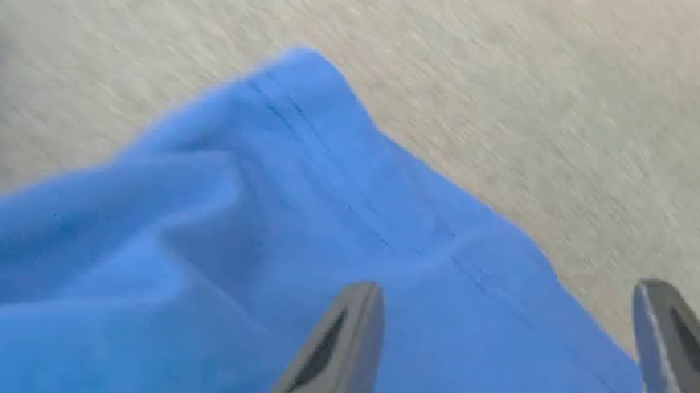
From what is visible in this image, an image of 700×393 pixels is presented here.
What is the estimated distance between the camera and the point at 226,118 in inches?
7.28

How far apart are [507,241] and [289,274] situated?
5.8 cm

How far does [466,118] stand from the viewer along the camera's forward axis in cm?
21.8

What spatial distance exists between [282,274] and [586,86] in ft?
0.461

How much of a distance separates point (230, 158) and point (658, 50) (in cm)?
18.9

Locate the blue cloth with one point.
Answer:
(86, 340)

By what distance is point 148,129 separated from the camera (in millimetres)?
186

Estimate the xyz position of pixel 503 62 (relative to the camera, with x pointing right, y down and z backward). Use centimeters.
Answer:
(5.5, -4.9, -23.7)

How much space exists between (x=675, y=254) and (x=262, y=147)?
0.136 metres

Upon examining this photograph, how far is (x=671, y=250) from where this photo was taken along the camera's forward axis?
0.672 ft

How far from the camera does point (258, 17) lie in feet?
0.728

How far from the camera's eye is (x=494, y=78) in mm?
231

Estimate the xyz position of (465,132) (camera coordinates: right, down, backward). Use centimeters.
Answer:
(3.7, -2.1, -21.4)

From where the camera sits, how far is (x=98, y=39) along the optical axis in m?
0.204

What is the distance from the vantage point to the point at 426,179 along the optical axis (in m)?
0.187
